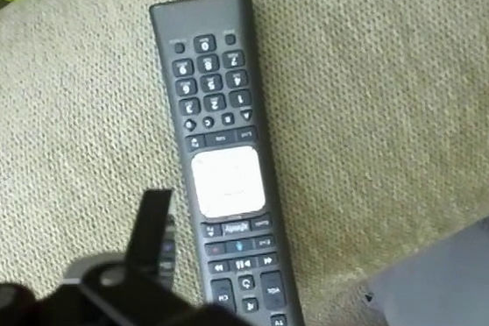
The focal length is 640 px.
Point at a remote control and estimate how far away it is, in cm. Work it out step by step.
Position in the image: (202, 25)
Endpoints: (184, 180), (272, 165)
Apparent span = √((272 − 184)² + (180 − 165)²) = 89 px
Real span ≈ 4.4 cm
Depth = focal length × real span / apparent span = 640 × 4.4 / 89 = 31.6 cm
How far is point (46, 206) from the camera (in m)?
0.351
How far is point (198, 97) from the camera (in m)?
0.313
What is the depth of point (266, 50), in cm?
33.3
